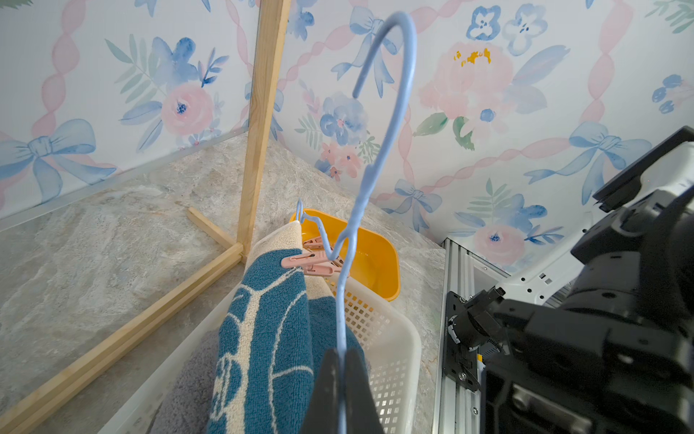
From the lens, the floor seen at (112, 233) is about 0.409 metres away.
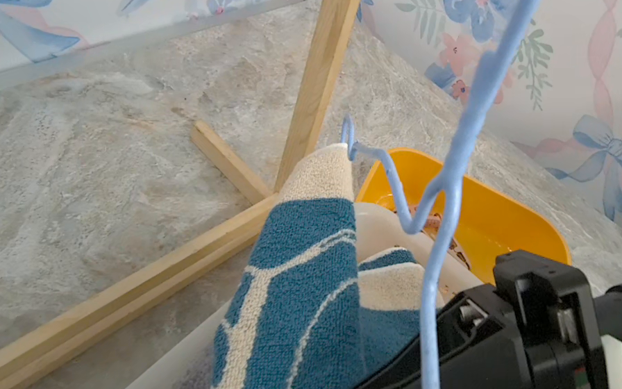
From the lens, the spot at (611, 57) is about 0.590 metres away.
